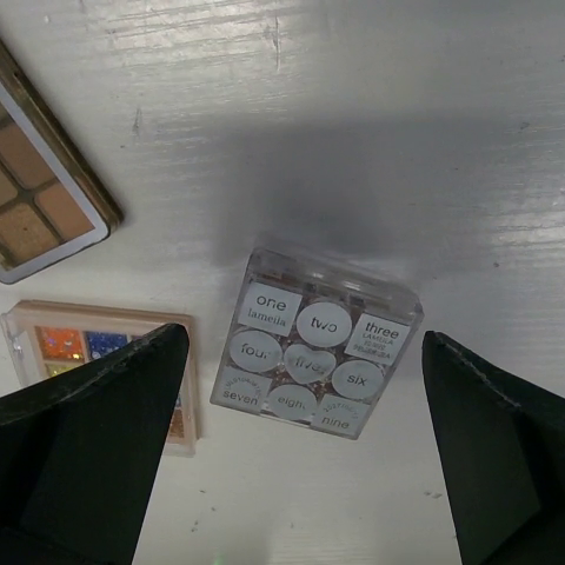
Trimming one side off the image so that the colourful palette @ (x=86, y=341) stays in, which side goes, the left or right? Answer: right
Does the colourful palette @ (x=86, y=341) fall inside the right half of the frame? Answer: no
